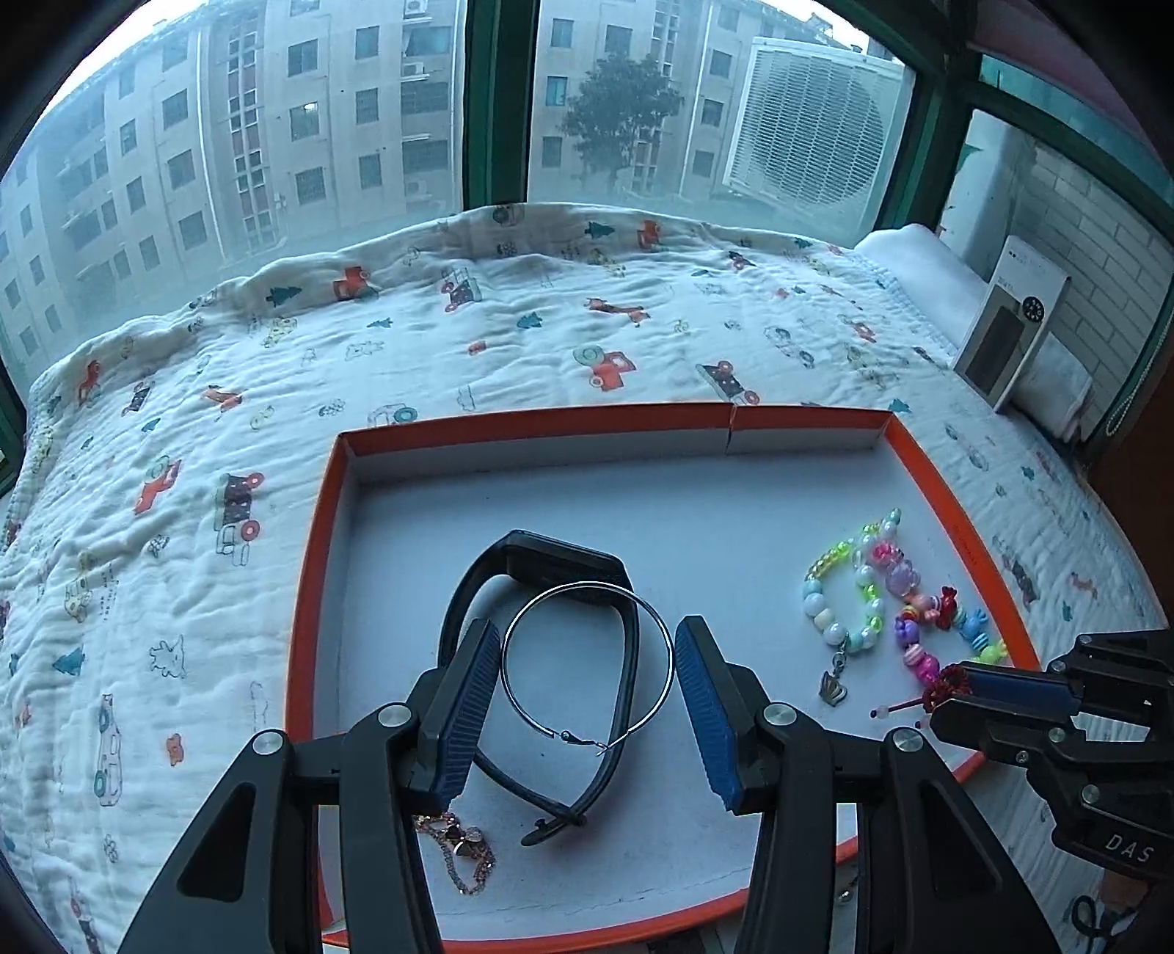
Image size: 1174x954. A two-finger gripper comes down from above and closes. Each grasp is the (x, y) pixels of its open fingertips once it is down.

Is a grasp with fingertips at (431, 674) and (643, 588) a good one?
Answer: Yes

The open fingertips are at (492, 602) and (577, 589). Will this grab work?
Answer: No

